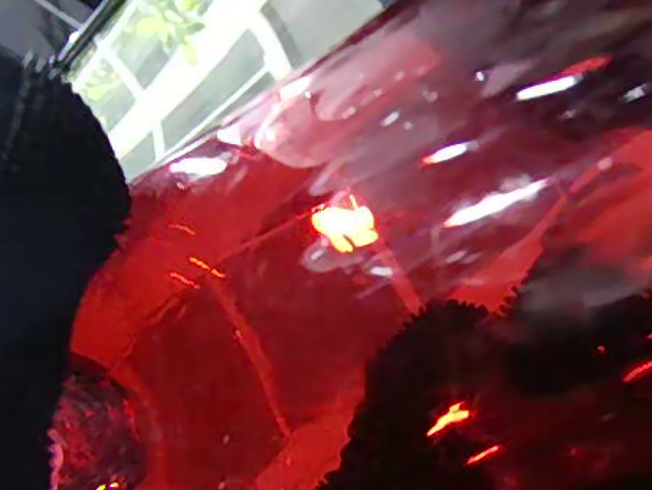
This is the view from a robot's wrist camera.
camera to the spot at pixel (x=46, y=287) distance pls
Answer in cm. Tell me briefly.
7.2 cm.
Work out how far the spot at pixel (x=334, y=0) is from the camera's viewpoint. Answer in cm. Answer in a sentence.
The camera is 88.3 cm from the spot at pixel (x=334, y=0).
At what distance from the camera does the spot at pixel (x=477, y=211) appear? Answer in cm. Tell me briefly.
7.0 cm.
What's the distance from my viewpoint to the spot at pixel (x=419, y=186)? Answer in cm. Answer in a sentence.
It's about 7.3 cm away.
